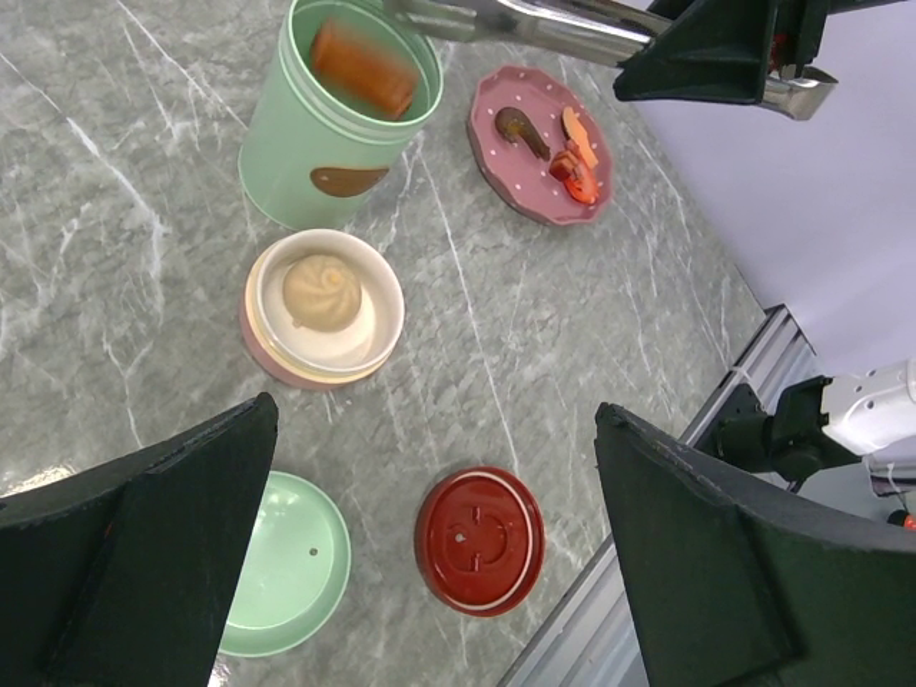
From the hand's current position, the red lid at (478, 544) is to the right.
To be level with the tall green container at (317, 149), the gripper must still advance 246 millimeters.
Aligning the TCP with the tall green container requires a shift to the left.
Moving straight along its axis, the tool tip reaches the level of the red lid at (478, 544) after 88 millimeters.
